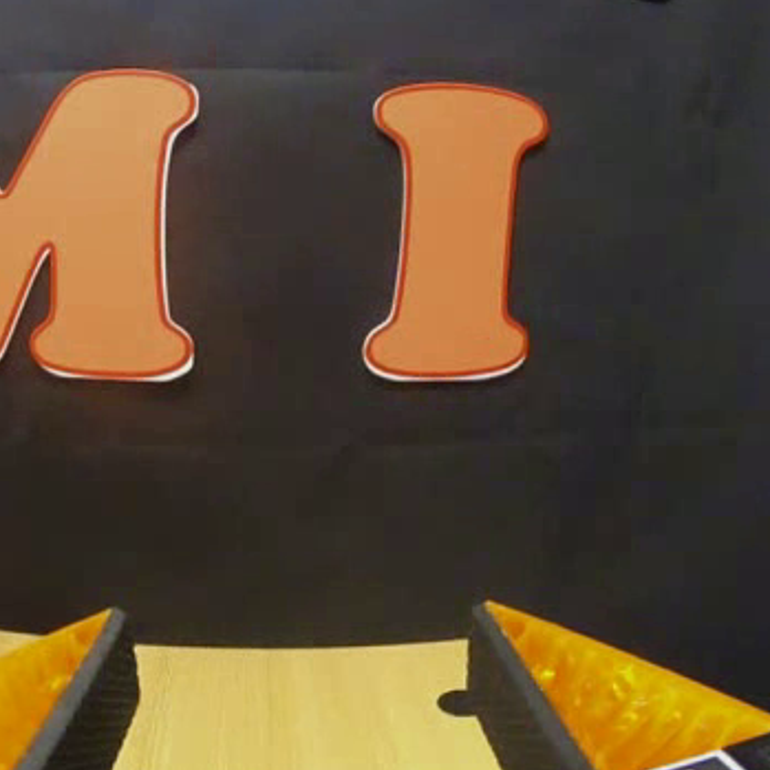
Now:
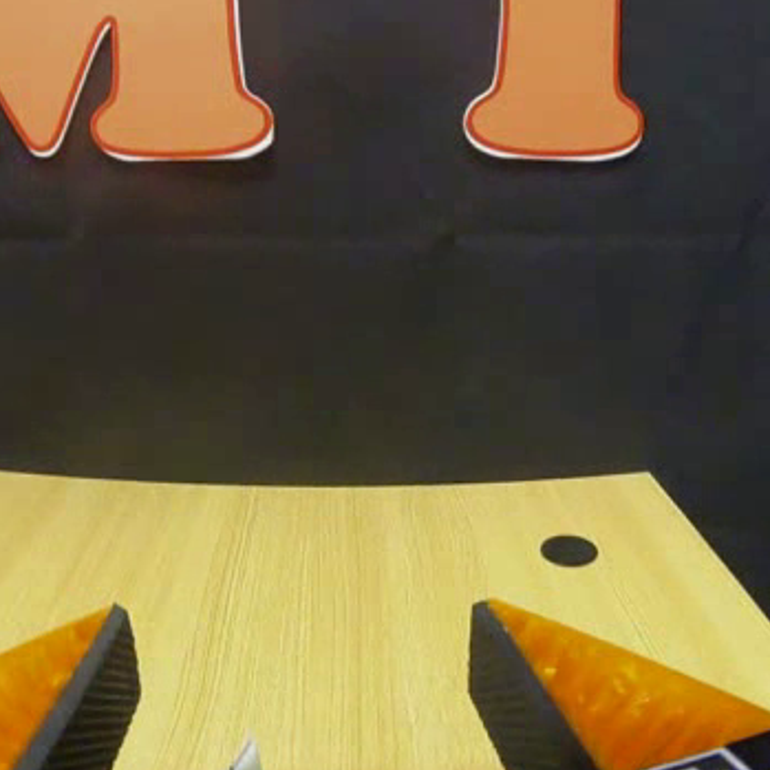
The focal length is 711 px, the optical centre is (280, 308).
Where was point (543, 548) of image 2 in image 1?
[439, 701]
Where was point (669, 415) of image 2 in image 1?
[552, 586]
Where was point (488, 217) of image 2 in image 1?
[385, 429]
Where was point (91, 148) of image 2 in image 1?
[30, 362]
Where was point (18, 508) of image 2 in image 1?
out of view
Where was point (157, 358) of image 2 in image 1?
[85, 541]
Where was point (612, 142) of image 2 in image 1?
[498, 361]
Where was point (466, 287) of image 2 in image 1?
[363, 486]
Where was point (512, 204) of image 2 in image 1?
[407, 417]
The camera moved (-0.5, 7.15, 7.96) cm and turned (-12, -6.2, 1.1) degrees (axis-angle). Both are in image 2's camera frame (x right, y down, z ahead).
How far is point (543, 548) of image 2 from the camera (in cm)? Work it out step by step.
Match in image 1: (439, 701)
Lens distortion: too large to triangulate
Depth ≈ 55.8 cm
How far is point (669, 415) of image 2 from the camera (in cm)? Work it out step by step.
Match in image 1: (552, 586)
Lens distortion: too large to triangulate
Depth ≈ 62.5 cm
